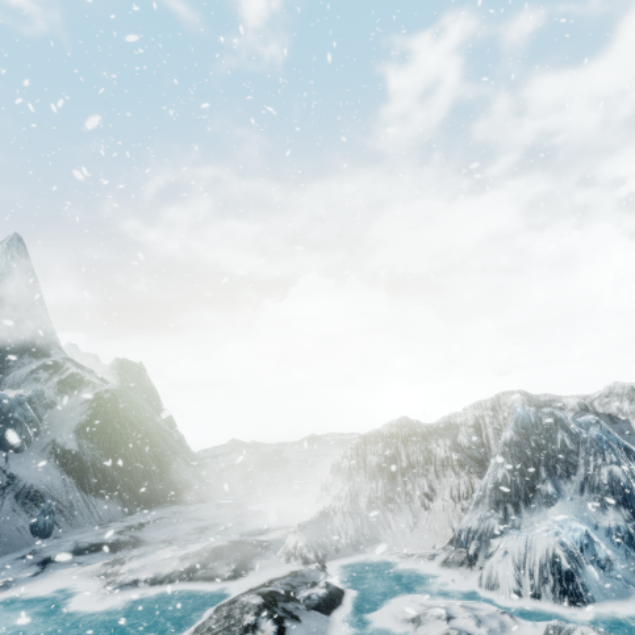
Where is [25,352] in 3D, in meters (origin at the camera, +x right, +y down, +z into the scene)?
(-29.70, 3.92, 43.52)

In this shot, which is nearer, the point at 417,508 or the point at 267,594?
the point at 267,594

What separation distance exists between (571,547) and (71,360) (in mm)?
45817

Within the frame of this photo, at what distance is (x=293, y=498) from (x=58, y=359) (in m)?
28.1

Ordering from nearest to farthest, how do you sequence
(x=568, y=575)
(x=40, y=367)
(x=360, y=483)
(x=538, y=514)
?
(x=568, y=575) < (x=538, y=514) < (x=360, y=483) < (x=40, y=367)

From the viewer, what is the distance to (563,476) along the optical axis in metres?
15.9

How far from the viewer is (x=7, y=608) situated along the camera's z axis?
1540 cm

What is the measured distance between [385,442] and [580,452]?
340 inches

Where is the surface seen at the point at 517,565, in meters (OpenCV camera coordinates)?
(5.91, 7.38, 11.69)

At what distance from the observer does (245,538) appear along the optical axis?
2047cm

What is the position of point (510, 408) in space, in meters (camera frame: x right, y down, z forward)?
(10.36, 4.97, 21.89)

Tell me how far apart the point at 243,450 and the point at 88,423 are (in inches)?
1551

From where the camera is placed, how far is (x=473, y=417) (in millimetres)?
22528

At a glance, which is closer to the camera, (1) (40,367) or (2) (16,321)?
(1) (40,367)

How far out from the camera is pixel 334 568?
15.2 metres

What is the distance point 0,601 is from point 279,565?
11050mm

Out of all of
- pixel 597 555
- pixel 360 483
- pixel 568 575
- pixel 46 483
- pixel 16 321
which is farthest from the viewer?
pixel 16 321

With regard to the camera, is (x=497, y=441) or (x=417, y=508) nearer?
(x=417, y=508)

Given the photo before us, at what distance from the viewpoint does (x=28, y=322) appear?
47.1 metres

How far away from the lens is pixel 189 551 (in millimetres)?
17909

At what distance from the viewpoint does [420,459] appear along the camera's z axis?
20.2 metres

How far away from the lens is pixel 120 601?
14.4 metres

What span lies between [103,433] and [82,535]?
1093 centimetres
